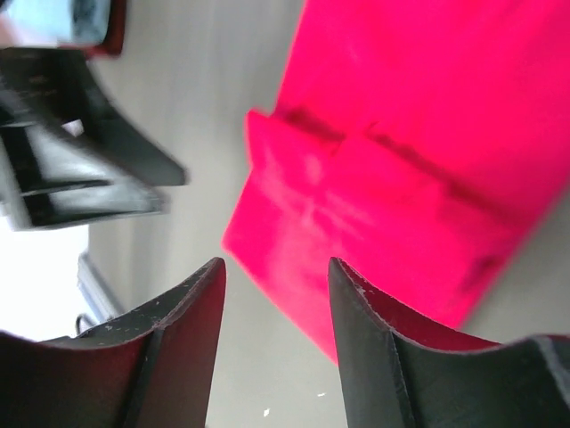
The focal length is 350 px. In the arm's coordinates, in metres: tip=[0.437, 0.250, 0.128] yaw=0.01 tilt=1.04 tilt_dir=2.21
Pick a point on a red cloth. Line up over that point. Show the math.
Red cloth: pixel (411, 152)
Spot straight below the gripper: (376, 240)
Offset right in the image ≈ 0.013 m
Offset up in the image ≈ 0.052 m
Image right, in the arm's axes = (cos(yaw), sin(yaw)) = (cos(0.01), sin(0.01)) = (1.000, 0.010)
Image up, in the arm's axes = (-sin(yaw), cos(yaw)) = (-0.010, 1.000)
Move = offset right · image right + offset up · image up = 0.013 · (1.000, 0.010) + 0.052 · (-0.010, 1.000) = (0.012, 0.052) m
Target = tip + move = (0.437, 0.250) + (0.012, 0.052) = (0.449, 0.302) m
Distance to move = √(0.012² + 0.052²) = 0.053 m
Already lined up (within 0.02 m)? 0.053 ≥ 0.02, so no
